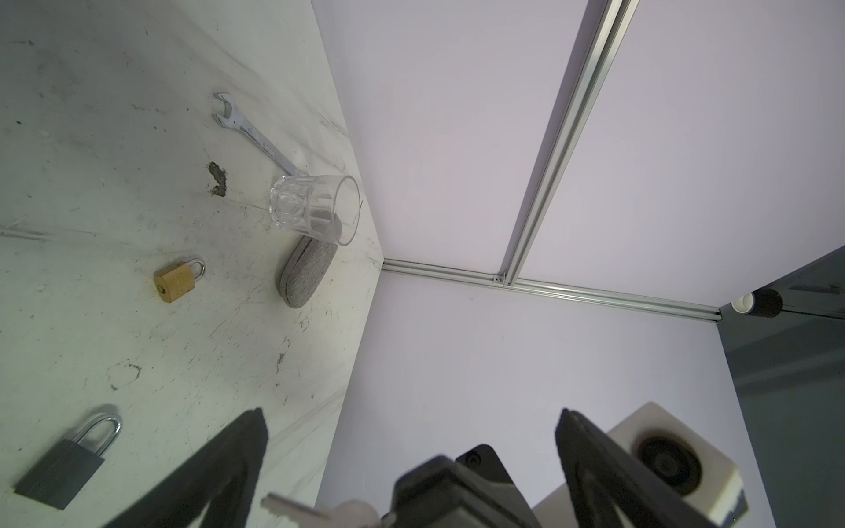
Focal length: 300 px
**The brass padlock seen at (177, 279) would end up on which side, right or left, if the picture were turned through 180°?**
right

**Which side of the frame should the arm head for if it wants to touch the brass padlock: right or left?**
left

